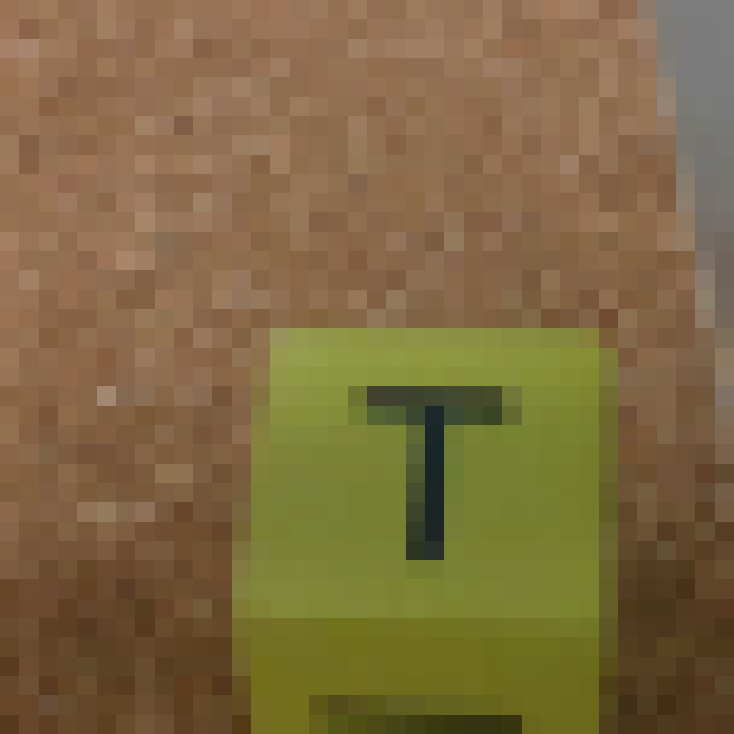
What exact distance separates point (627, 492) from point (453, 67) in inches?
2.94

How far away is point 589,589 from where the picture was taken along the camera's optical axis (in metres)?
0.186

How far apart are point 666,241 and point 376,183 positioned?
0.039 metres

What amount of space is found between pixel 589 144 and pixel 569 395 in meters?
0.078

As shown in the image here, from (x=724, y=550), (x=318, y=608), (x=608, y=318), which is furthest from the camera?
(x=608, y=318)

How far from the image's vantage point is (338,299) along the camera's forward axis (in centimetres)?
25.4

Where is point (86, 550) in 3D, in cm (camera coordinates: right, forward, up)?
(-3.2, 23.2, -2.1)

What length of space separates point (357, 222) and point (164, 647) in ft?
0.217

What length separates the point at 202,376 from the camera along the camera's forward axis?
247 millimetres

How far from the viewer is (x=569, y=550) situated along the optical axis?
0.189m

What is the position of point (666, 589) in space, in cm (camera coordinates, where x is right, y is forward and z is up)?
(3.3, 22.6, -2.5)

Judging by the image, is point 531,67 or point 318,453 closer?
point 318,453

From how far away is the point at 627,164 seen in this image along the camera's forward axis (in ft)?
0.877

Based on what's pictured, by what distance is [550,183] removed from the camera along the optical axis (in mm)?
265

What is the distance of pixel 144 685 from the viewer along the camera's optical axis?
22.0 centimetres

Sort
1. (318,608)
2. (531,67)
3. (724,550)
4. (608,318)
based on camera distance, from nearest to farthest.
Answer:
(318,608) < (724,550) < (608,318) < (531,67)

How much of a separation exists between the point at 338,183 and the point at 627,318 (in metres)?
0.044

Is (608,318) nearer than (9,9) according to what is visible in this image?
Yes

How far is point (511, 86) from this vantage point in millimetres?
277

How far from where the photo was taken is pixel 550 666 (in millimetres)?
190

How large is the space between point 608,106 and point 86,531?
0.307 feet

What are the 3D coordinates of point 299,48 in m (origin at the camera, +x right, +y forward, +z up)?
(-0.009, 0.284, 0.045)

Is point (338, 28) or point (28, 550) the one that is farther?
point (338, 28)
